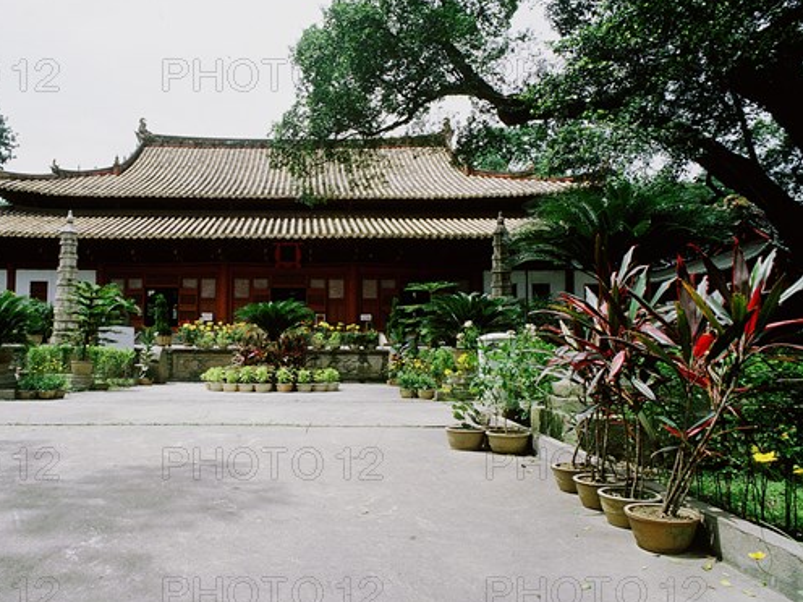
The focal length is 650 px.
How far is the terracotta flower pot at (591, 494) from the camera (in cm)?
408.2
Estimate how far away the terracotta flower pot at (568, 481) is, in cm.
450.4
